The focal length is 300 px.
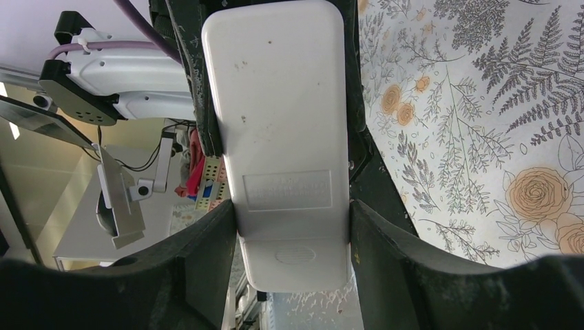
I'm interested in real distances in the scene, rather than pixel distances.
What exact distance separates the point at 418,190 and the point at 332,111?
238 mm

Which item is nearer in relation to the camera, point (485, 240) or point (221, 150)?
point (221, 150)

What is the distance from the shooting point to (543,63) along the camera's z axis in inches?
8.71

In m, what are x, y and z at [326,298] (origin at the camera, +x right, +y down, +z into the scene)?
(0.049, 0.202, 0.462)

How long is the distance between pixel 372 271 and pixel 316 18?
9.2 centimetres

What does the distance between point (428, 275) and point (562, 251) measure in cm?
20.2

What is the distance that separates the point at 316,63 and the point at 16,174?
342.3 centimetres

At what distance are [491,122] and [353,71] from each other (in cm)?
19.4

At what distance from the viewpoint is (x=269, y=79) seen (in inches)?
4.58

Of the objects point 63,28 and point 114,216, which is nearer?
point 63,28

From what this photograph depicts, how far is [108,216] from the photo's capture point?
528 millimetres

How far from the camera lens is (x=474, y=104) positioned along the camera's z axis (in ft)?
0.891

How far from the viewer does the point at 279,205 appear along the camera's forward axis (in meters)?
0.133

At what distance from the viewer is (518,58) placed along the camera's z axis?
24.0 centimetres

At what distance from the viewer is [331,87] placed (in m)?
0.116

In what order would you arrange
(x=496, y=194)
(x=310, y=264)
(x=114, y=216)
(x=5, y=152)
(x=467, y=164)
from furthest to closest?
(x=5, y=152)
(x=114, y=216)
(x=467, y=164)
(x=496, y=194)
(x=310, y=264)

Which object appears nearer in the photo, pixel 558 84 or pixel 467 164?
pixel 558 84

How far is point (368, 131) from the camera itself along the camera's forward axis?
43.1cm

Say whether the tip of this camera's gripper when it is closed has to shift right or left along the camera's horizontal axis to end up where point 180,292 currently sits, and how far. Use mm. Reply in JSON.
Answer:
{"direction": "left", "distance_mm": 28}

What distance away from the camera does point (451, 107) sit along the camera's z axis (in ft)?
0.970

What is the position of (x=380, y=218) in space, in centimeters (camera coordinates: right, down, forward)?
(3.3, 1.9, 11.3)

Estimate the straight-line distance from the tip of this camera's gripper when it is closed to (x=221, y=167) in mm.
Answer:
636

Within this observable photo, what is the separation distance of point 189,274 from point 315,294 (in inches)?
18.18

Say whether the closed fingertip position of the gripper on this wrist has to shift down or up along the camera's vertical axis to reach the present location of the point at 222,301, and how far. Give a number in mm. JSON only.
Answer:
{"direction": "down", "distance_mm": 33}

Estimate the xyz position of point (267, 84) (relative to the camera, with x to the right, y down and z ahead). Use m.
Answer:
(-0.011, -0.033, 0.117)

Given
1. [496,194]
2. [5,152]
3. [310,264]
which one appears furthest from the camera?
[5,152]

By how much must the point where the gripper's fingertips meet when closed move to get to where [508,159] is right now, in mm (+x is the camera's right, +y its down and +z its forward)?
(171, -26, 85)
